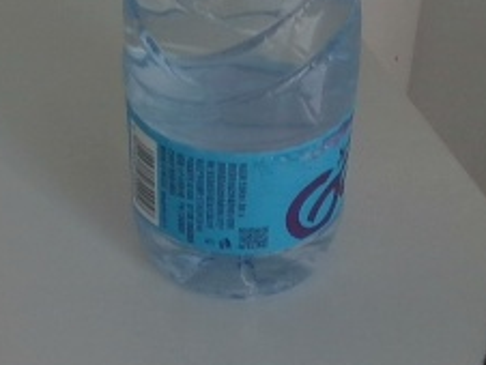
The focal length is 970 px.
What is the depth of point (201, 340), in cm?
28.8
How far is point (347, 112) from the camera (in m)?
0.268
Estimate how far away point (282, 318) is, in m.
0.294
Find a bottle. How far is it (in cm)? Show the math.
Location: (241, 1)
Edges: (125, 3), (358, 3)
Apparent size = 358 - 125 = 233 px
Physical size ≈ 6.0 cm
Distance = focal length · physical size / apparent size = 970 · 6.0 / 233 = 25.0 cm
